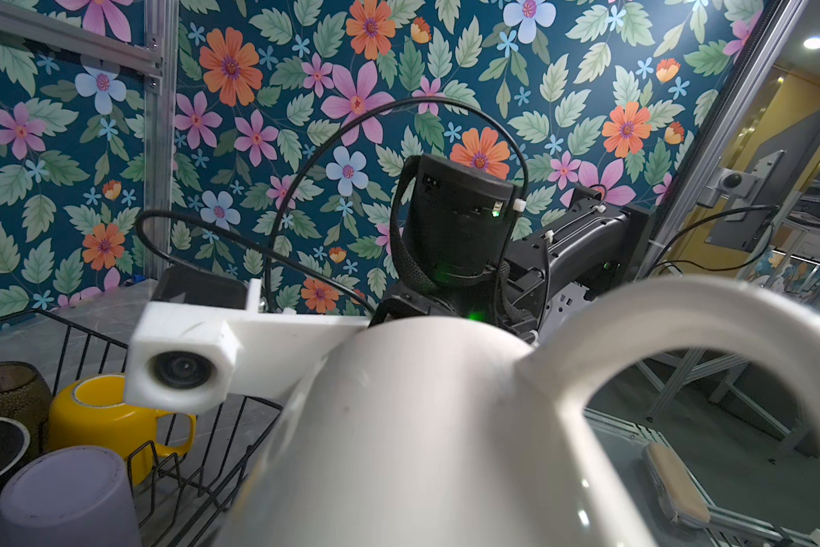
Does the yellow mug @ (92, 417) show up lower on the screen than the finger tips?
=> No.
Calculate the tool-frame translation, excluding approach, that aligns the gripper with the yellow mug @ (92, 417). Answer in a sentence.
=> It's 31.5 cm to the left and 13.7 cm down in the gripper's frame.
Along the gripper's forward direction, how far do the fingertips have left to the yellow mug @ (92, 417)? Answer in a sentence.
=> The fingertips would draw even with the yellow mug @ (92, 417) after a forward move of 19.0 cm.
